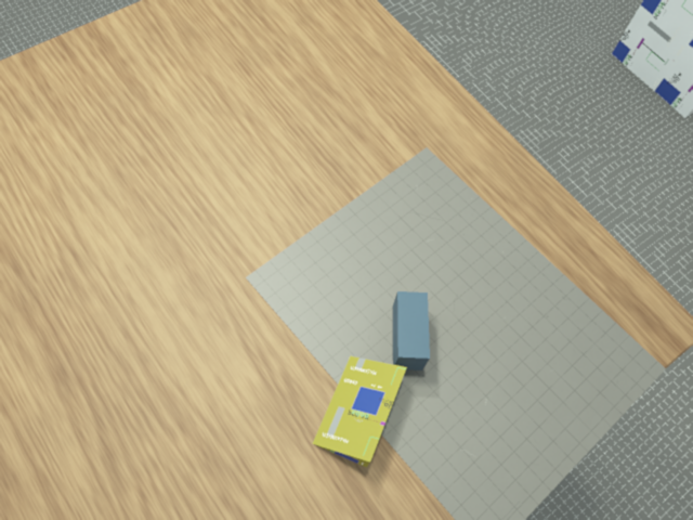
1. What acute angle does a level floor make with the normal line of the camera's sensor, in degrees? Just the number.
64
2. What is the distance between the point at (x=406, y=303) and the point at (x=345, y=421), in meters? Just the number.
0.124
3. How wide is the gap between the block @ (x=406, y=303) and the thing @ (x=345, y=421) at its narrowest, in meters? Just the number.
0.004
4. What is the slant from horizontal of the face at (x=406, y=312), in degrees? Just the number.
0
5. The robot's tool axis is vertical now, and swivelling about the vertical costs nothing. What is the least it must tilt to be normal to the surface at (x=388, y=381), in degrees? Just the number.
32
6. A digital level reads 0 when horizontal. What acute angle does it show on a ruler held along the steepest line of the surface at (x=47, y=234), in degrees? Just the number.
0
